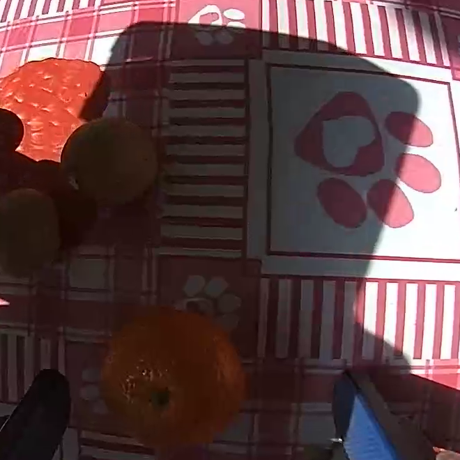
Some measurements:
[request] Let's figure out how wide the orange @ (173, 378) is. Roughly is fine. Don't use digits.
[reply] Three centimetres
[request] Could you estimate how far the orange @ (173, 378) is from the camera? Roughly is fine. Don't use digits.
[reply] Ten centimetres
